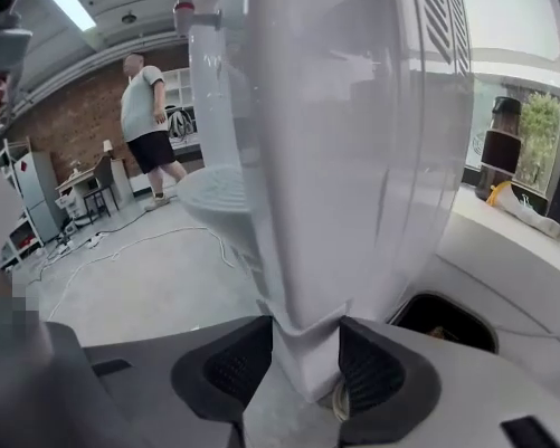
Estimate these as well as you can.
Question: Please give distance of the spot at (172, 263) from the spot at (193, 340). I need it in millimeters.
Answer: 932 mm

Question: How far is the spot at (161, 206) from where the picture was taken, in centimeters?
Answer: 177.1 cm

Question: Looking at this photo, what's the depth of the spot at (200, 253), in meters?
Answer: 0.865 m

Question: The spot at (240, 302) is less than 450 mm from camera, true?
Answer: no

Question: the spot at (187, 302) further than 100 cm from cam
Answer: no

